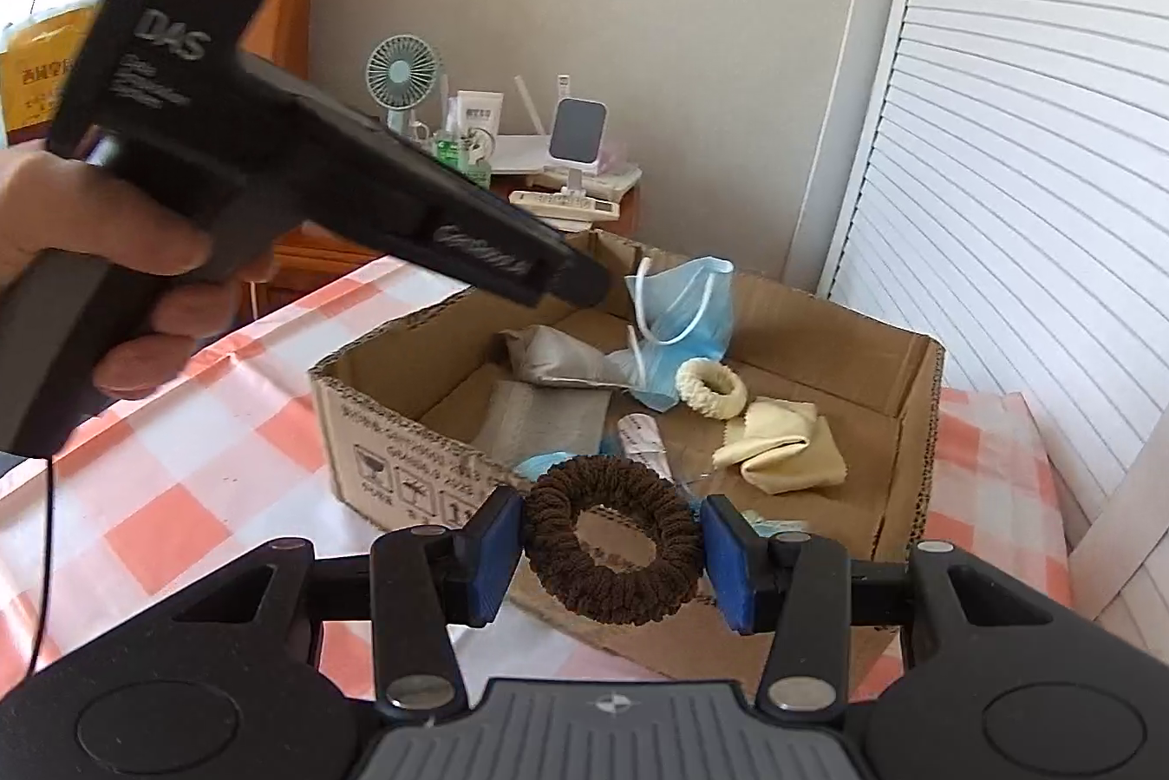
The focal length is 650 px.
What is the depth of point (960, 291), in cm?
58.6
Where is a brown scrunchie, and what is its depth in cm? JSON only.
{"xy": [636, 596], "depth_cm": 12.3}
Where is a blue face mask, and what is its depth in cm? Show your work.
Location: (685, 314)
Edges: (658, 410), (686, 262)
Size in the image = sqrt((686 - 658)^2 + (410 - 262)^2) = 151 px
Real size ≈ 8.5 cm
Depth = focal length * real size / size in the image = 650 * 8.5 / 151 = 36.6 cm
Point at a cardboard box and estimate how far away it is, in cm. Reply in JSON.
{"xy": [406, 432], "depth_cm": 23.2}
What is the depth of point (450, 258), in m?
0.144
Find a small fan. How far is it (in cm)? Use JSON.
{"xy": [406, 68], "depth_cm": 74.8}
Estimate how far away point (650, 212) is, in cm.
105.0
